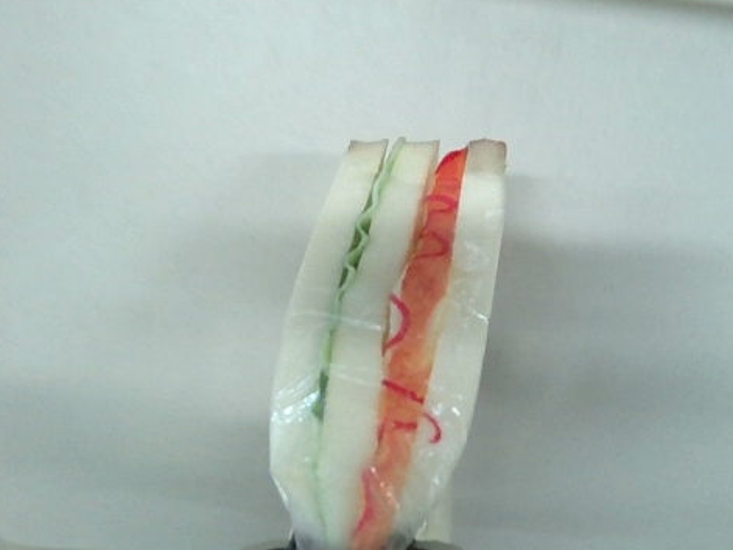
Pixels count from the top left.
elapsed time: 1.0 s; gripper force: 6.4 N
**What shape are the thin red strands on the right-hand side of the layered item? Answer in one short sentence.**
They are curved and squiggly.

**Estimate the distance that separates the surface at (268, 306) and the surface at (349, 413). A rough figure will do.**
Approximately 0.12 m.

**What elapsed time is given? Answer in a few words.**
1.0 s

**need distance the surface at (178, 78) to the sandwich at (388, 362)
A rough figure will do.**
Approximately 0.15 m.

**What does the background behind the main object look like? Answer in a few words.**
A plain, pale grey surface

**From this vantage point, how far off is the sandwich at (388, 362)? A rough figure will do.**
Approximately 0.13 m.

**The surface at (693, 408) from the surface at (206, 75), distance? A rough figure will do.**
Approximately 0.24 m.

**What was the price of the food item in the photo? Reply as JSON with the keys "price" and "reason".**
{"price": null, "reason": "The photo can't show what it cost, so I can't tell."}

